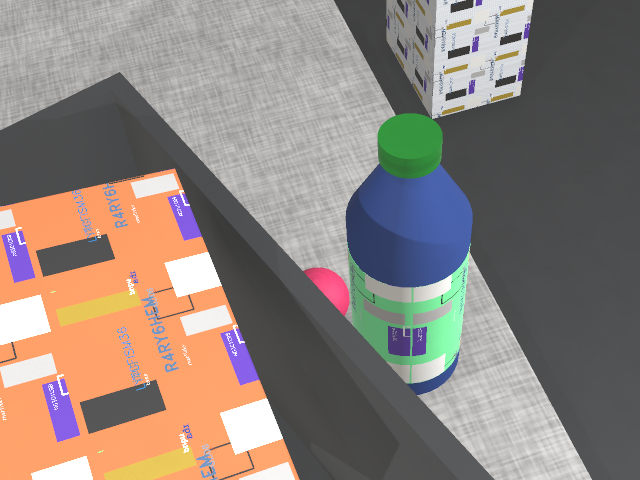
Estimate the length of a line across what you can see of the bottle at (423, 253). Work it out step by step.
Physical size ≈ 6.3 cm
Edge pixels: (347, 247), (468, 258)
Size in the image = √((468 - 347)² + (258 - 247)²) = 121 px
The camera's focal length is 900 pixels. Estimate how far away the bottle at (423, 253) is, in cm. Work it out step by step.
Depth = focal length · physical size / size in the image = 900 · 6.3 / 121 = 46.9 cm
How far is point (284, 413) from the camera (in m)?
0.526
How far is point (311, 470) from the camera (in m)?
0.513
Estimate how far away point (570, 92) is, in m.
1.878
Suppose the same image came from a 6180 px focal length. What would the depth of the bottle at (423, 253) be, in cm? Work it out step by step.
Depth = focal length · physical size / size in the image = 6180 · 6.3 / 121 = 321.8 cm
